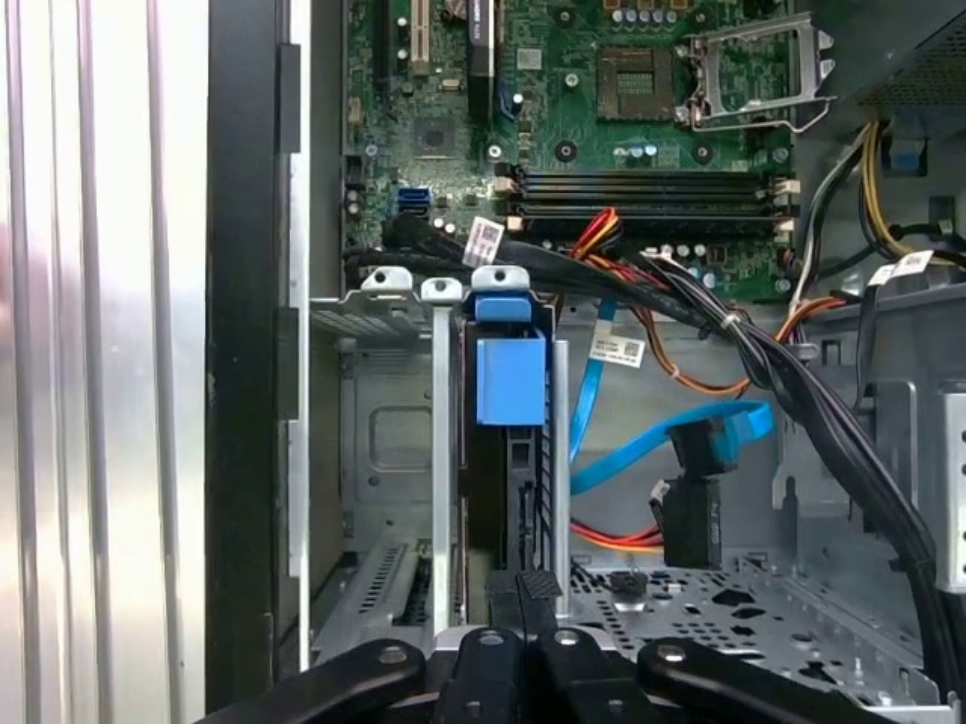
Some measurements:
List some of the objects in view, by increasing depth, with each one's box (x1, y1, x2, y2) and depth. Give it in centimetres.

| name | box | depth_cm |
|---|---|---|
| black cable bundle | [376, 216, 966, 692] | 21.6 |
| metal CPU socket bracket | [676, 14, 835, 134] | 32.3 |
| green motherboard | [346, 0, 791, 302] | 32.7 |

